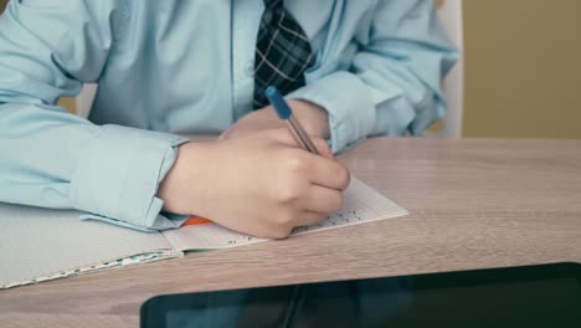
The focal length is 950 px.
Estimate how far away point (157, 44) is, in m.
0.806
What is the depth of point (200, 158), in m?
0.623
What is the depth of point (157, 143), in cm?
63.4
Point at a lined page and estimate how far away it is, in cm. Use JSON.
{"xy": [346, 216], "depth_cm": 63.2}
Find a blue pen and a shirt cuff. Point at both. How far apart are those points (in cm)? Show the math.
Blue pen: at (289, 119), depth ~ 61.4 cm
Shirt cuff: at (126, 177), depth ~ 62.4 cm
Offset in the image plane ~ 11.4 cm
Depth offset = 62.4 - 61.4 = 1.0 cm
Distance = sqrt(offset in the image plane**2 + depth offset**2) = sqrt(11.4**2 + 1.0**2) = 11.4 cm
